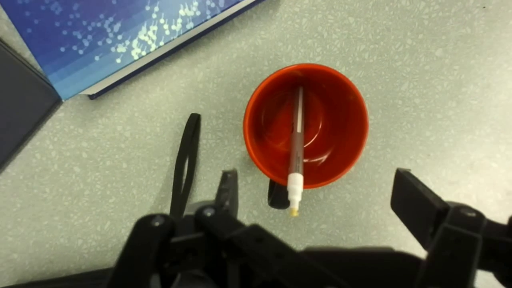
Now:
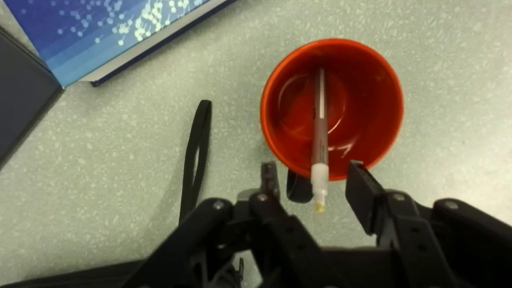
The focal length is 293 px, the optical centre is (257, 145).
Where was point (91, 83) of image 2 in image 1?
[88, 96]
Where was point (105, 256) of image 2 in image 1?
[96, 260]
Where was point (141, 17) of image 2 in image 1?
[137, 38]
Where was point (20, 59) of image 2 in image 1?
[22, 73]
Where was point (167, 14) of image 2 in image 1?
[162, 36]
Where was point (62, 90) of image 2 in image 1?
[61, 102]
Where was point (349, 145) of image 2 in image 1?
[324, 157]
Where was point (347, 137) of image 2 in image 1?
[323, 149]
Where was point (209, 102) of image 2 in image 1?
[199, 115]
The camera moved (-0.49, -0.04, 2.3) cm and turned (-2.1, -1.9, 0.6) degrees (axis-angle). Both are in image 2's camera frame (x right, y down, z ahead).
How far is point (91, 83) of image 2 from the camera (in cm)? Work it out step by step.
Same point in image 1: (88, 96)
Lens distortion: small
Corrected for the turn = (88, 96) rotated by (2.1, 1.9, -0.6) degrees = (99, 88)
Shift in x = 99 - 91 = 8 px, too small to triangulate
Estimated depth ≈ 26.2 cm
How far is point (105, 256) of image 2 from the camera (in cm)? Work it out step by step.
Same point in image 1: (96, 260)
Lens distortion: small
Corrected for the turn = (96, 260) rotated by (2.1, 1.9, -0.6) degrees = (112, 247)
Shift in y = 247 - 256 = -9 px, too small to triangulate
Estimated depth ≈ 29.6 cm
